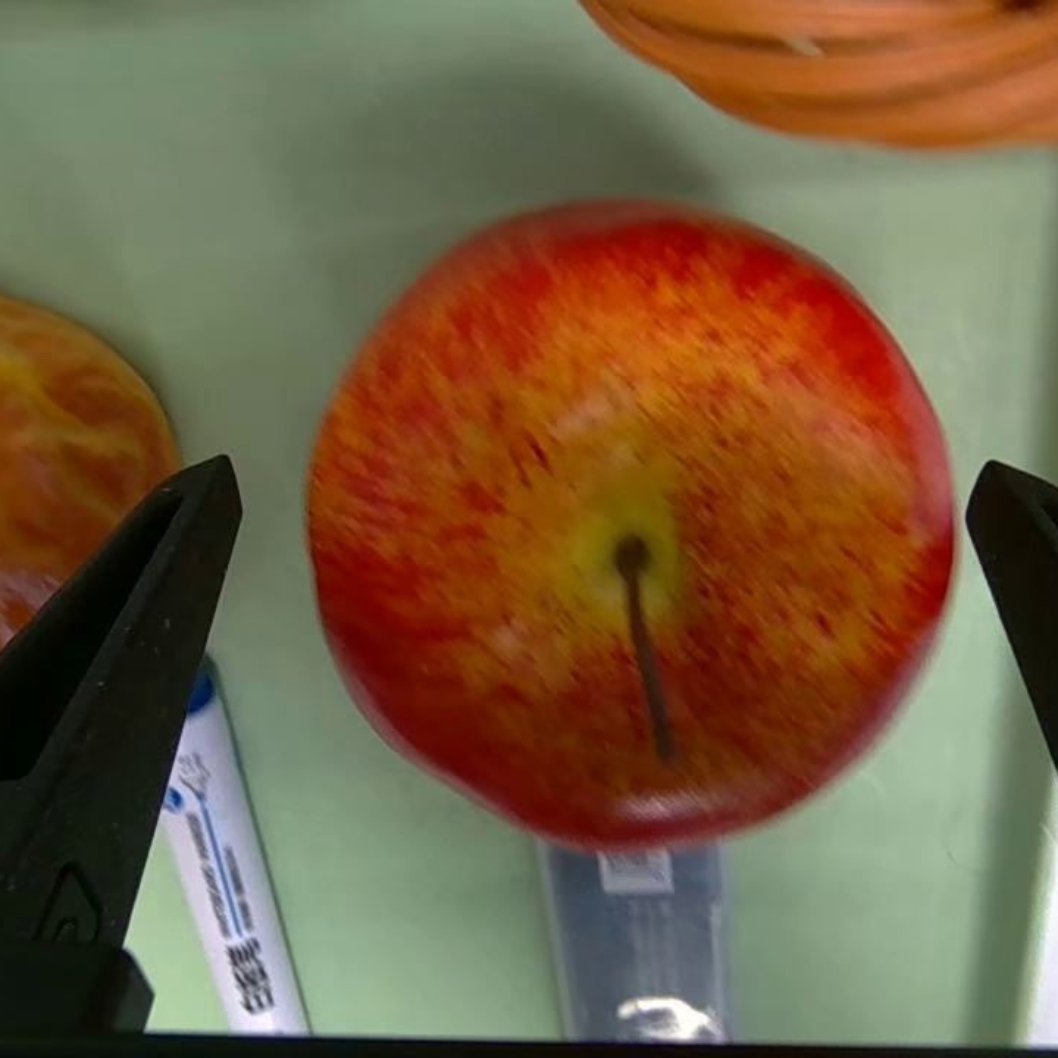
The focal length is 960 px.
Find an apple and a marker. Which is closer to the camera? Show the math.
Apple: pixel (631, 497), depth ≈ 9.5 cm
Marker: pixel (206, 820), depth ≈ 18.0 cm
Comparison: 9.5 < 18.0
Closer to the camera: apple
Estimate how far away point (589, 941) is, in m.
0.188
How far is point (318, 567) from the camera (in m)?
0.103
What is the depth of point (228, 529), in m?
0.126
